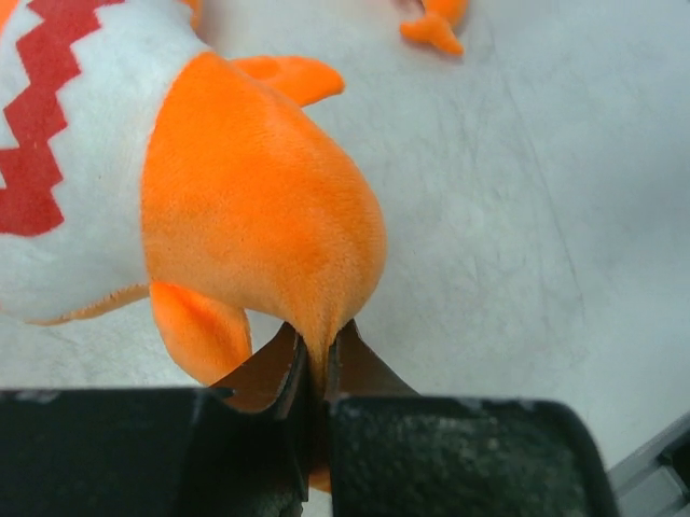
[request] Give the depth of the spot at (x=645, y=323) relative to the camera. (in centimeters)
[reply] Approximately 34.9 cm.
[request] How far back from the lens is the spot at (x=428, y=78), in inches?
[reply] Approximately 16.1 in.
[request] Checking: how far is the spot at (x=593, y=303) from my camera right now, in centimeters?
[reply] Approximately 35.3 cm.
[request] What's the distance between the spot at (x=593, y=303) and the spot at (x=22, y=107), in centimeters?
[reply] Approximately 38.9 cm.
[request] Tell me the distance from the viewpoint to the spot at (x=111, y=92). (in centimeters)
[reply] Approximately 11.3 cm.
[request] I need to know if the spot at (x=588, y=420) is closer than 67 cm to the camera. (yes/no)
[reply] Yes.
